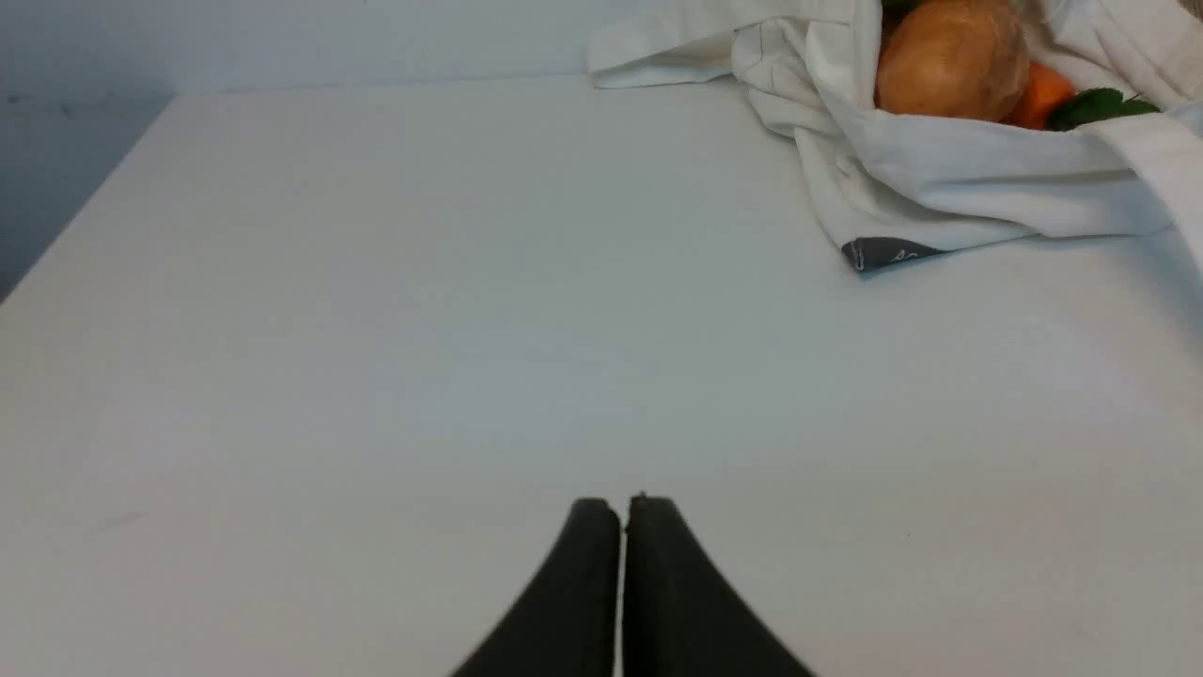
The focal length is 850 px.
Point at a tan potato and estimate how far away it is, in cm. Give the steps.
Position in the image: (954, 55)
Endpoints: (880, 60), (1028, 60)
Apparent size = 1028 - 880 = 148 px
Actual size ≈ 6.5 cm
Depth = focal length * actual size / apparent size = 850 * 6.5 / 148 = 37.3 cm
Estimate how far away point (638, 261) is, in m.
0.390
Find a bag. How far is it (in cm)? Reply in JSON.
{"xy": [929, 186], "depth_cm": 36.4}
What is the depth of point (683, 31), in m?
0.496
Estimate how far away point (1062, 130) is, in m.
0.401
